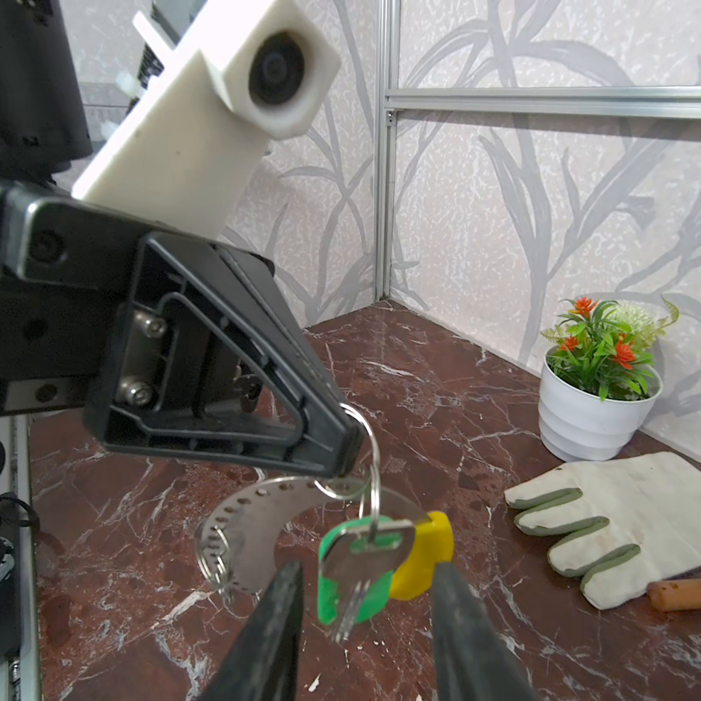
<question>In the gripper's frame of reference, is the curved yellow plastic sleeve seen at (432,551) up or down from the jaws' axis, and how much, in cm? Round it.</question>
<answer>down 4 centimetres</answer>
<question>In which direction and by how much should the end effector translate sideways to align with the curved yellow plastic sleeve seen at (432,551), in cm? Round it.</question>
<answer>right 3 centimetres</answer>
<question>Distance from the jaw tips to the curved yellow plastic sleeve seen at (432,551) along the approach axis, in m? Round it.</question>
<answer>0.04 metres</answer>
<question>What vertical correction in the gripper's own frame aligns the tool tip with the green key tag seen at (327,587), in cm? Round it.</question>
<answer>down 3 centimetres</answer>
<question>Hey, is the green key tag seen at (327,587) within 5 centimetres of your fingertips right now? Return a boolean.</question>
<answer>true</answer>
